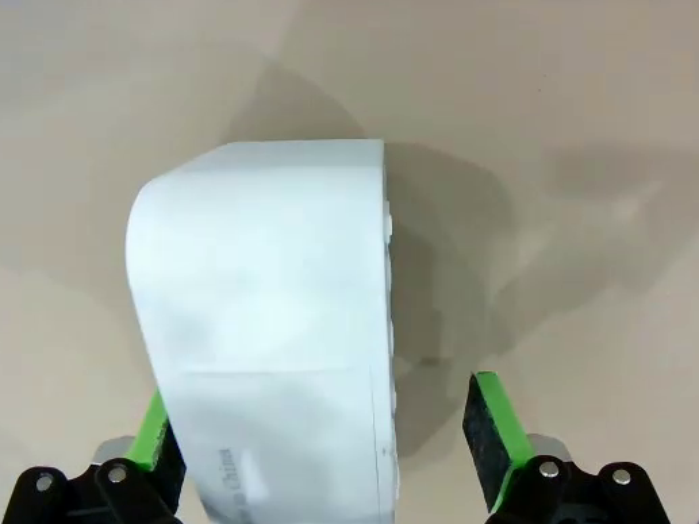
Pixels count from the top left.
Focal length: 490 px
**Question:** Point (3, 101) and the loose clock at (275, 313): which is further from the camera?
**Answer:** Point (3, 101)

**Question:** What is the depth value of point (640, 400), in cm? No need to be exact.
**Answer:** About 16 centimeters

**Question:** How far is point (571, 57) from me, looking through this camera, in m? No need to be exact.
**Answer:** About 0.12 meters

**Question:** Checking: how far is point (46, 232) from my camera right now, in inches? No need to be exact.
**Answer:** About 6 inches

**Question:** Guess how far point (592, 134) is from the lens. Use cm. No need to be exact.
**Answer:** About 13 centimeters

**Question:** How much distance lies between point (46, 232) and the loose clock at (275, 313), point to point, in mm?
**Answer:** About 128 millimeters

